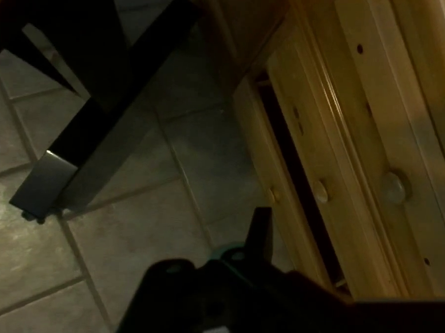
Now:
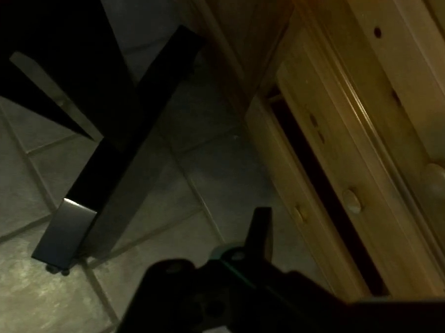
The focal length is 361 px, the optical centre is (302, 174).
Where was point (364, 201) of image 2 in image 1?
[331, 193]
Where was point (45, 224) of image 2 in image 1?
[24, 172]
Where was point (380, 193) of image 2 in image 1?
[346, 189]
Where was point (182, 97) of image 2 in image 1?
[174, 65]
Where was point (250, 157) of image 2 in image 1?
[233, 133]
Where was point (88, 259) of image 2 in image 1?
[64, 211]
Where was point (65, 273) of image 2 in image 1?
[40, 221]
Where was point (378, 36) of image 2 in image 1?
[360, 52]
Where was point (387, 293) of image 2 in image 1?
[342, 279]
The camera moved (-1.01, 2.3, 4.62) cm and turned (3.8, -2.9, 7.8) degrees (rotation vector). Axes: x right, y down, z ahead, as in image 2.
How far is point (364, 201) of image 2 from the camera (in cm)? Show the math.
In image 1: (331, 193)
Lens distortion: small
Without the rotation = (331, 193) rotated by (-3.8, 2.9, -7.8) degrees = (354, 212)
Shift in y = 212 - 201 = 11 px
Pixels from centre = 212 - 174 = 38 px
Depth = (focal length × move down - pixels from centre × move ahead) / shift = (361 × 2.3 - 38 × 4.62) / 11 = (830.3 - 175.56) / 11 = 654.74 / 11 = 59.5 cm
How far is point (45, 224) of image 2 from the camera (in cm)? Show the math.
In image 1: (24, 172)
Lens distortion: small
Without the rotation = (24, 172) rotated by (-3.8, 2.9, -7.8) degrees = (54, 231)
Shift in x = 54 - 45 = 9 px, too small to triangulate
Estimated depth ≈ 86.6 cm
